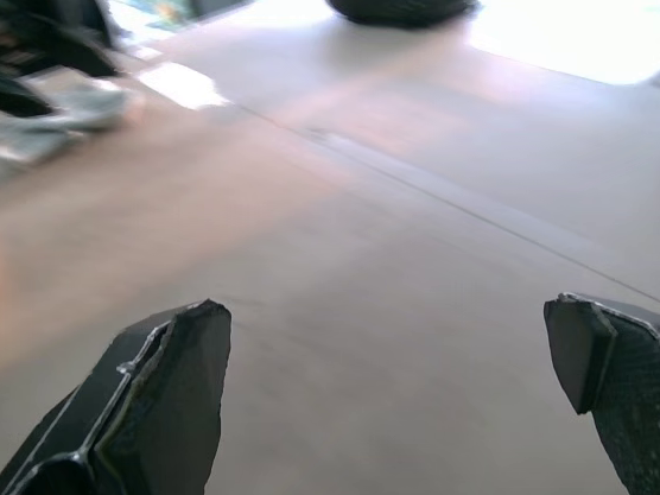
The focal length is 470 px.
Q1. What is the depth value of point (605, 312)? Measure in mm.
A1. I'd estimate 79 mm.

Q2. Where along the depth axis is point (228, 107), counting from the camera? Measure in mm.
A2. Looks like 472 mm.

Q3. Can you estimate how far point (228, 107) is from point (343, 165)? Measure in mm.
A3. roughly 177 mm

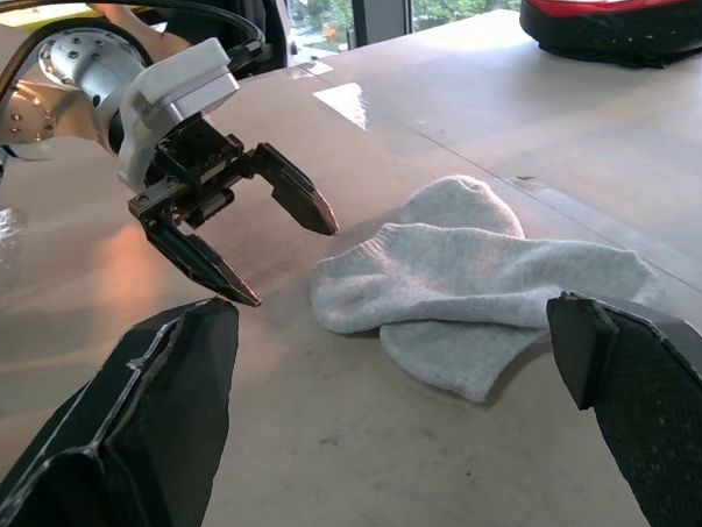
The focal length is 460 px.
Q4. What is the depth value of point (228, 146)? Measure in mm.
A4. I'd estimate 257 mm.

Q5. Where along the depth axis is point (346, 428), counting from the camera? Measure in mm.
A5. Looks like 195 mm.

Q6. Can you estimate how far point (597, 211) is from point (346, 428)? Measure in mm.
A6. roughly 206 mm

